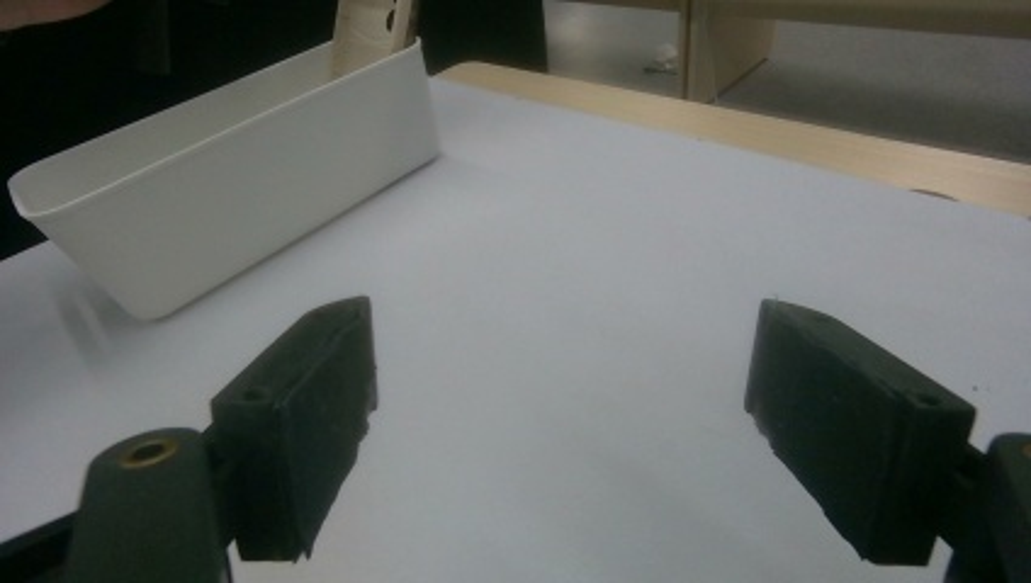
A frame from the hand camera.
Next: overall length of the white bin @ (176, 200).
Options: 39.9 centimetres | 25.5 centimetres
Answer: 25.5 centimetres
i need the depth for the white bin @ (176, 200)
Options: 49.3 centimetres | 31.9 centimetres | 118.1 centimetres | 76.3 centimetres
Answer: 31.9 centimetres
